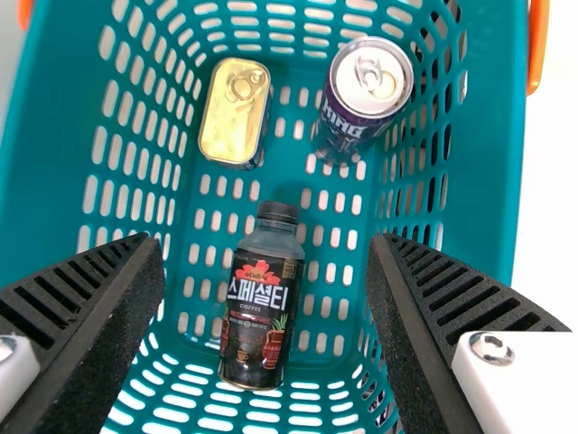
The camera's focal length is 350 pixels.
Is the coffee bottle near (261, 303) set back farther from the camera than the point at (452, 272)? Yes
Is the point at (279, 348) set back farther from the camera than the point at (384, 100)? Yes
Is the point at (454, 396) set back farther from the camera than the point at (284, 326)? No
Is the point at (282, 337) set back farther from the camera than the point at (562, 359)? Yes
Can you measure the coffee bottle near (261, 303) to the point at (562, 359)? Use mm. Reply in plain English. Roughly 253 millimeters.
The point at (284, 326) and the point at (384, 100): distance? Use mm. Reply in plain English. ~198 millimeters
